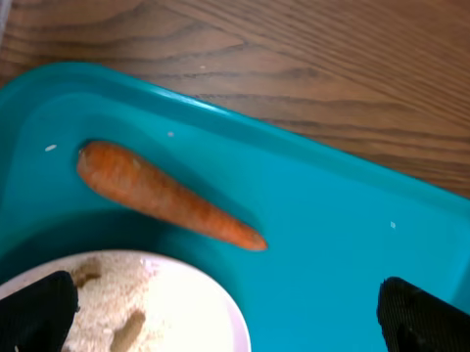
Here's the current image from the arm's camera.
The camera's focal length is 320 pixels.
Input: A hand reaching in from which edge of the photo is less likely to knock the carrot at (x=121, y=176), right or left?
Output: right
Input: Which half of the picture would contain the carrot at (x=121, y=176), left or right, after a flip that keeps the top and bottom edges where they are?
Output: right
